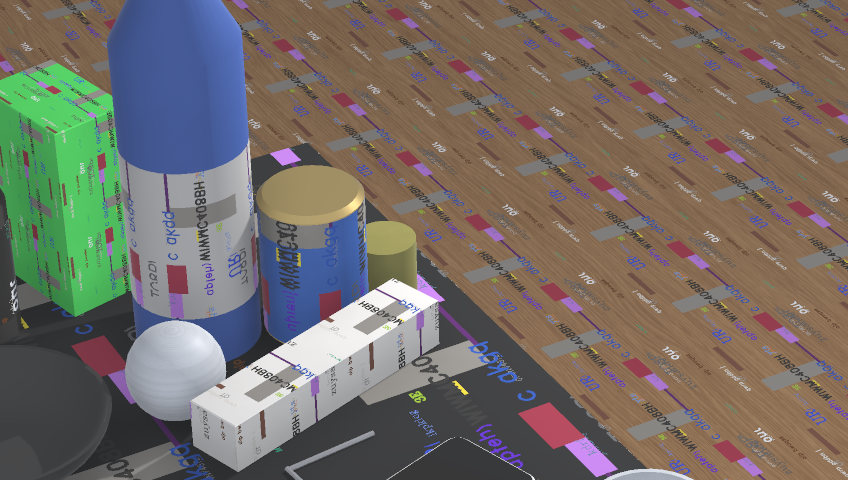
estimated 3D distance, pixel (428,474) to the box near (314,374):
0.1 meters
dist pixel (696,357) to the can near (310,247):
1.1 meters
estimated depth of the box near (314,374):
1.7 meters
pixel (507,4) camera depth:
3.5 meters
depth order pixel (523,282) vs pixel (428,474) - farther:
Pixel (523,282)
